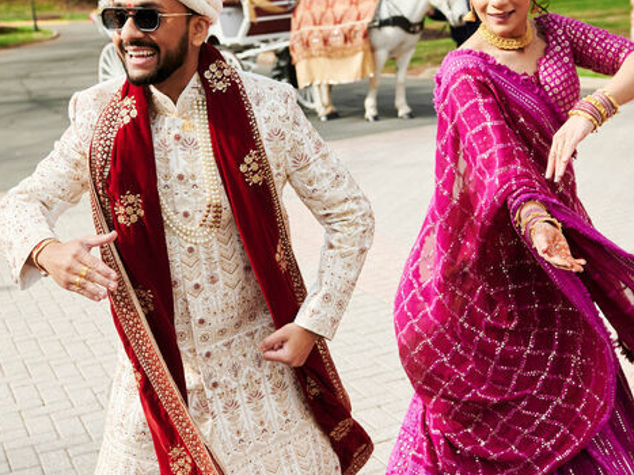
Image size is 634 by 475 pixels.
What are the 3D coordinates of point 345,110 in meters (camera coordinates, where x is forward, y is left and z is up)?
(14.44, -0.42, 1.86)

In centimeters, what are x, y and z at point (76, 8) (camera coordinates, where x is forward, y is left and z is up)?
(4371, 1062, 1012)

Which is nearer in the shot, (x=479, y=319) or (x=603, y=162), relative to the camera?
(x=479, y=319)

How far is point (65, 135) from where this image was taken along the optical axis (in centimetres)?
258

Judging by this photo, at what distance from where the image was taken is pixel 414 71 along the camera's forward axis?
60.7 feet

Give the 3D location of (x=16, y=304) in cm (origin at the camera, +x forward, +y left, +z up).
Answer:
(653, 198, -44)

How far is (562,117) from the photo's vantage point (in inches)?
112

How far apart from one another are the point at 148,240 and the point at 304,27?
10928 mm

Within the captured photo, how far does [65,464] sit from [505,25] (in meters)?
2.59

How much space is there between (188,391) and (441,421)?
0.85 m

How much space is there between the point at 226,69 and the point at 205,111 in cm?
12

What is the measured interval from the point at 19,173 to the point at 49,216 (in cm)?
947

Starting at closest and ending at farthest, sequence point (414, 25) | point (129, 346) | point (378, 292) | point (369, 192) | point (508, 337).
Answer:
1. point (129, 346)
2. point (508, 337)
3. point (378, 292)
4. point (369, 192)
5. point (414, 25)

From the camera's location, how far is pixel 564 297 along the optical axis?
2845 millimetres

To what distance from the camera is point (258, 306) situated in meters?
2.60

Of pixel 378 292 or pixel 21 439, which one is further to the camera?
pixel 378 292

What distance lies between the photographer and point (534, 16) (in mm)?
2909

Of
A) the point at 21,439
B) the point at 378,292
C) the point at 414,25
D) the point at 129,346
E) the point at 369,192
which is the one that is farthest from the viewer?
the point at 414,25

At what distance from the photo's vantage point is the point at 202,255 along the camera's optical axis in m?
2.47

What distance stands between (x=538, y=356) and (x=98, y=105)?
1.42 meters

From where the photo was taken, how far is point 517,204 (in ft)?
8.60

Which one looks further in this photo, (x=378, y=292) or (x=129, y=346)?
(x=378, y=292)

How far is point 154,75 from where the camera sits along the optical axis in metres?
2.36
